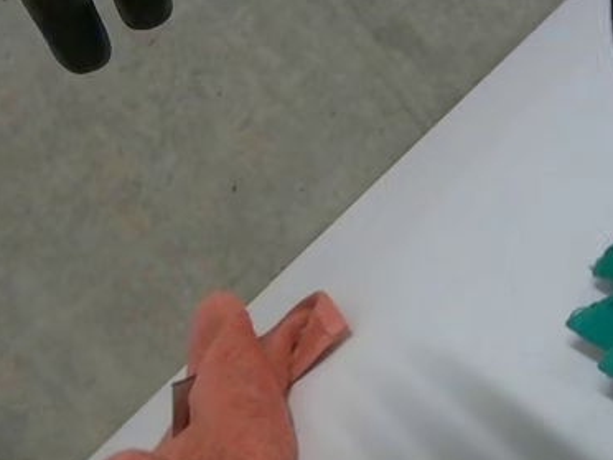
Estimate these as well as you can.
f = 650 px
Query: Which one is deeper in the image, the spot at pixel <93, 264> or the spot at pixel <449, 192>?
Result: the spot at pixel <93, 264>
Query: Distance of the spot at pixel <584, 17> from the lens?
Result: The depth is 63.5 cm.
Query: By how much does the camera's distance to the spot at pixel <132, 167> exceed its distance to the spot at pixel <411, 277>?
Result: by 18.9 cm
